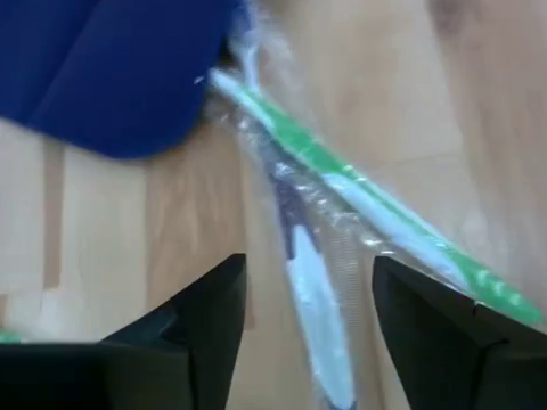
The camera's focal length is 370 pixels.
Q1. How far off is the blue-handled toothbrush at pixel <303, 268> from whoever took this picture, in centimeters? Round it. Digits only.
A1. 14

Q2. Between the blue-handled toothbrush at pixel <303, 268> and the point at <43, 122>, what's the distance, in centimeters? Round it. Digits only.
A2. 15

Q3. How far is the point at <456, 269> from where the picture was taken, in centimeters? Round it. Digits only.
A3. 13

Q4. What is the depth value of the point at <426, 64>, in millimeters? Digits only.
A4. 148

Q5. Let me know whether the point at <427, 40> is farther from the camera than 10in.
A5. no

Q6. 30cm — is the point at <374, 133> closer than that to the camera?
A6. yes

